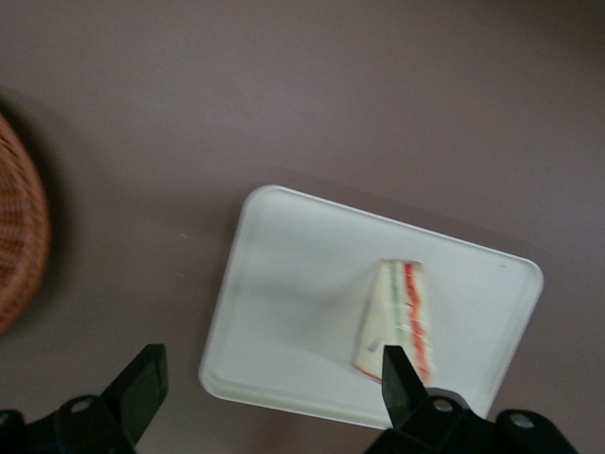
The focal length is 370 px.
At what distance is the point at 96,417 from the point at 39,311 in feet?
1.283

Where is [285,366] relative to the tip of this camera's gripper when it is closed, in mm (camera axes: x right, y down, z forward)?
(-13, 113, 286)

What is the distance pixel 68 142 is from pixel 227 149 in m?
0.160

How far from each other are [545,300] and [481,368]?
0.121 metres

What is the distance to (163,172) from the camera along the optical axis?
0.389 m

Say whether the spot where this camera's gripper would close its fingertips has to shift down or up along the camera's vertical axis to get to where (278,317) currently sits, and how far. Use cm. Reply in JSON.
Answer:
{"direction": "down", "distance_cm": 4.9}

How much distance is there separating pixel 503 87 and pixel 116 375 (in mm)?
555

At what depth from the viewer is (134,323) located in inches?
16.56

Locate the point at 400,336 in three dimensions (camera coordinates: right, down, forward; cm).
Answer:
(10.0, 10.9, 38.3)

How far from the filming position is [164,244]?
0.405 m

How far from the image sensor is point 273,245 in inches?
16.39

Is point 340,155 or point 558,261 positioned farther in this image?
point 558,261

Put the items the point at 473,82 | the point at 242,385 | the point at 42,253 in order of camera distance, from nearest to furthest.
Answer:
the point at 42,253 → the point at 473,82 → the point at 242,385

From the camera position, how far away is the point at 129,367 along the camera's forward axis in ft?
0.413

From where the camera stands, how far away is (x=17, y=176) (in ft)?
1.065

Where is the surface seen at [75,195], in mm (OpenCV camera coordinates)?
(-242, -39, 384)

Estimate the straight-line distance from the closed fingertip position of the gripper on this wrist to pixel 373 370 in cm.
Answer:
26.9

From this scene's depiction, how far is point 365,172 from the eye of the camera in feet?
1.351

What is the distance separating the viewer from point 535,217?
444 millimetres

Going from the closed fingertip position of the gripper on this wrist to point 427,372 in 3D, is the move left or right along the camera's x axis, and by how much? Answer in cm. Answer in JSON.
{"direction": "right", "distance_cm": 13.7}

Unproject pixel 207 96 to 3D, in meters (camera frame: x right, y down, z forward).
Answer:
(-0.101, -0.140, 0.379)

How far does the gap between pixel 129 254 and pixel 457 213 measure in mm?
378

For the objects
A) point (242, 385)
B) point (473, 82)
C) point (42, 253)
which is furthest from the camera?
point (242, 385)

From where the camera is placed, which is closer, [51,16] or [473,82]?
[51,16]

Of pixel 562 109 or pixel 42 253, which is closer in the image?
pixel 42 253

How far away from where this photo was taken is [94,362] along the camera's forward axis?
425mm

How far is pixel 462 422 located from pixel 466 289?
390 mm
